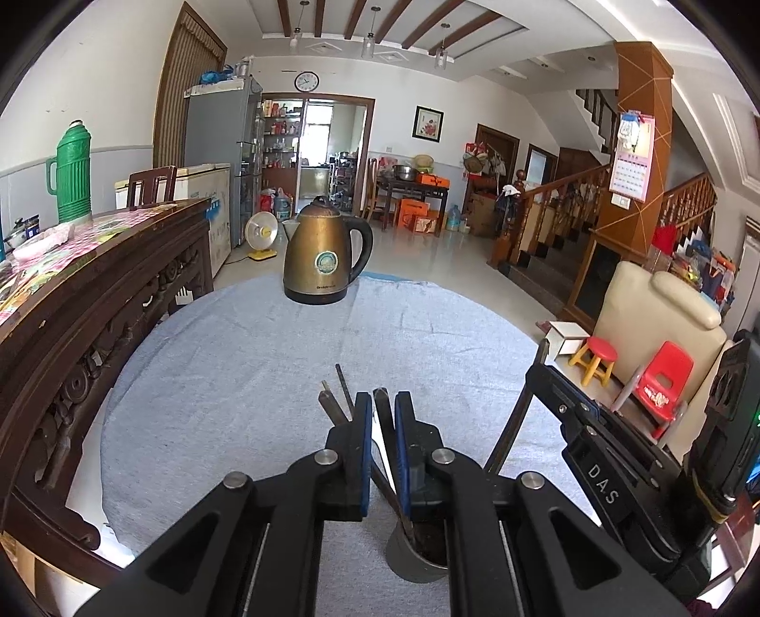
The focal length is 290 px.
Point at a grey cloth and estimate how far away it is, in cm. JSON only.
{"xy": [217, 393], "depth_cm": 37.9}
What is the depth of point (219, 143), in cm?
198.9
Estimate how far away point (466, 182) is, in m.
4.348
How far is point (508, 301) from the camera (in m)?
2.374
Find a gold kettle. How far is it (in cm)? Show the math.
Position in the image: (318, 275)
Edges: (327, 204), (327, 303)
Apparent size = 303 − 204 = 99 px
True size ≈ 21.8 cm
Distance from the camera = focal length × true size / apparent size = 290 × 21.8 / 99 = 63.9 cm
